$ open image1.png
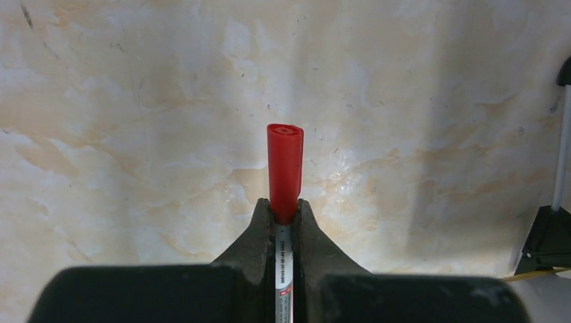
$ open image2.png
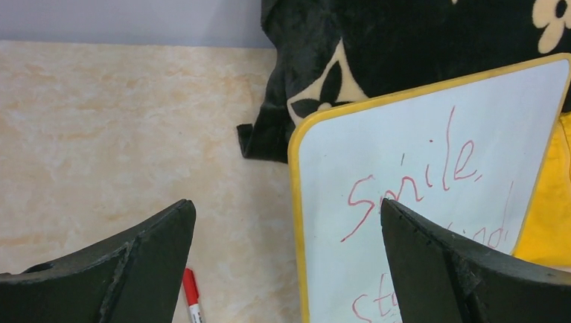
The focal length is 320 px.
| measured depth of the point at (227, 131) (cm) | 48.9 |
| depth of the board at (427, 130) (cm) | 26.6 |
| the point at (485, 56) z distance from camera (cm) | 42.6 |
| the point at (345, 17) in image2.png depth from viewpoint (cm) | 38.5 |
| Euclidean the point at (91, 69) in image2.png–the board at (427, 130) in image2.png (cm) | 48.8 |
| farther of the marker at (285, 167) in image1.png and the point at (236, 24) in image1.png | point at (236, 24) in image1.png |
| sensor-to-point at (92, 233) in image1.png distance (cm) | 18.4 |
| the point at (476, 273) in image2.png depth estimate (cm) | 7.3 |
